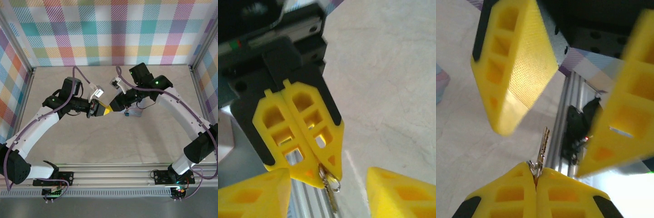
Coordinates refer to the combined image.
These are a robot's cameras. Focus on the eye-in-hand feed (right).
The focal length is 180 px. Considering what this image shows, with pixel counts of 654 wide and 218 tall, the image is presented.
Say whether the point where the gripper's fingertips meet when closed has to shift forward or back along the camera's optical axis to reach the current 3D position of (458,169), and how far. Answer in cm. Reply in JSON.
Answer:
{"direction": "forward", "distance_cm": 22.4}

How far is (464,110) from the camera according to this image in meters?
0.382

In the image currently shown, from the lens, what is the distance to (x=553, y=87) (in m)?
0.626

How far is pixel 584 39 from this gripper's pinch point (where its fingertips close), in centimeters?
9.0

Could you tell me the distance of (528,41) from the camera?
80mm

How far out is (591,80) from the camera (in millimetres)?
797

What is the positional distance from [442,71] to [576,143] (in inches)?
15.31

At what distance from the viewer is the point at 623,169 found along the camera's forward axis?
623 millimetres

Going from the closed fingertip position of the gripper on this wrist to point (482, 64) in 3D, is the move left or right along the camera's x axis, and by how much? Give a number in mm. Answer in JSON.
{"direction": "left", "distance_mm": 25}

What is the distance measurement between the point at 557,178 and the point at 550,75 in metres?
0.066

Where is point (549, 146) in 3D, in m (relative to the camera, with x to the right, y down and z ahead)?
(0.011, 0.101, 0.475)

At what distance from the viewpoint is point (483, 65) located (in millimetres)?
81

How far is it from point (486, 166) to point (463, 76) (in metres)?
0.225

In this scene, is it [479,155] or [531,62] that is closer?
[531,62]

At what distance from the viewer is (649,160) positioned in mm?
693

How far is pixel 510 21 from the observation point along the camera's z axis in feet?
0.262

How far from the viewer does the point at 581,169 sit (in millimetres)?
71

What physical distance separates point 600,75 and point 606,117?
75.4 cm

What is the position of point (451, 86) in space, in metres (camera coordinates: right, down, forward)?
(-0.212, -0.050, 0.390)

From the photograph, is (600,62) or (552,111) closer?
(552,111)

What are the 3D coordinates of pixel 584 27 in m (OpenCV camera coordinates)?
(0.024, -0.049, 0.108)

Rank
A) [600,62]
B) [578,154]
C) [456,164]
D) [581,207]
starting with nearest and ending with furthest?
[581,207]
[456,164]
[578,154]
[600,62]

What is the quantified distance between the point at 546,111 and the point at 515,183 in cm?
46.9

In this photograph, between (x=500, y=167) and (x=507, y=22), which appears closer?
(x=507, y=22)

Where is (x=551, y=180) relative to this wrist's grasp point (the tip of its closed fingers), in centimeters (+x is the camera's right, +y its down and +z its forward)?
(0.7, -0.5, -1.7)

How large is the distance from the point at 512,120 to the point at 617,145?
50mm

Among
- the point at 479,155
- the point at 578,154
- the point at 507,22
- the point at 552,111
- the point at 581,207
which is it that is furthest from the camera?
the point at 552,111
